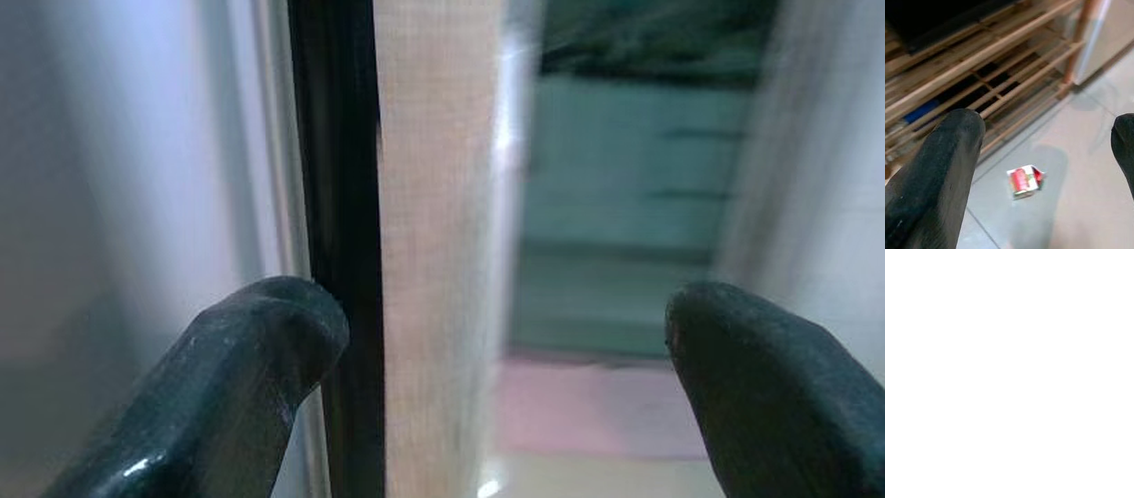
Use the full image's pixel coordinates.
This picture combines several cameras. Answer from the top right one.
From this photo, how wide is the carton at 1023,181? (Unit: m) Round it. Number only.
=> 0.10
